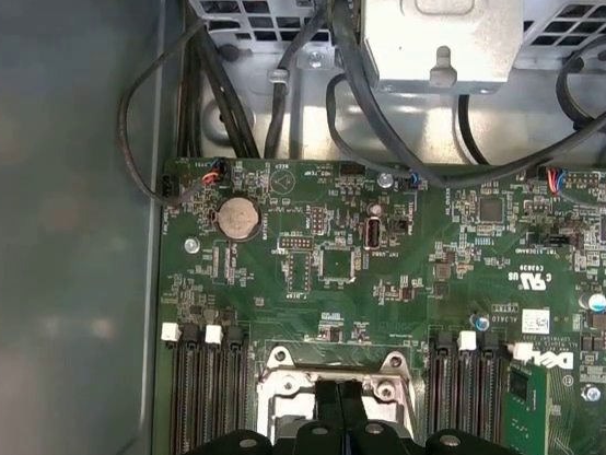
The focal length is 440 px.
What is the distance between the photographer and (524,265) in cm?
20.5

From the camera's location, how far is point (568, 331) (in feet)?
0.663

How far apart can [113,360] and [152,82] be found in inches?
5.00

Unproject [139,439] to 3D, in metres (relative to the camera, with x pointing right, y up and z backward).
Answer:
(-0.078, -0.101, -0.206)

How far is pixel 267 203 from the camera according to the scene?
216mm

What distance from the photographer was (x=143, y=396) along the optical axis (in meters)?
0.208

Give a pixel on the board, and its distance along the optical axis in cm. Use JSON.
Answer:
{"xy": [339, 259], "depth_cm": 21.2}

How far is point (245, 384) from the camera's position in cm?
21.0

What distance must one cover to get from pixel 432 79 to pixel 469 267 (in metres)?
0.106

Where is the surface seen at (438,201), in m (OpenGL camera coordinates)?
(0.066, 0.012, -0.210)

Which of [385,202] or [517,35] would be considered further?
[385,202]

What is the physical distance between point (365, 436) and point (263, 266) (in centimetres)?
11.8

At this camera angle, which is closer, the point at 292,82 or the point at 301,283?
the point at 301,283

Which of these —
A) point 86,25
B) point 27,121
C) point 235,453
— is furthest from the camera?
point 86,25

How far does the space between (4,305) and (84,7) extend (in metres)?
0.104

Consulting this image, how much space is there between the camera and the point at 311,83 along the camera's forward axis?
232 mm

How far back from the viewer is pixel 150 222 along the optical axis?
0.212 meters

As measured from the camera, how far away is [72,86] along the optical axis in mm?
148
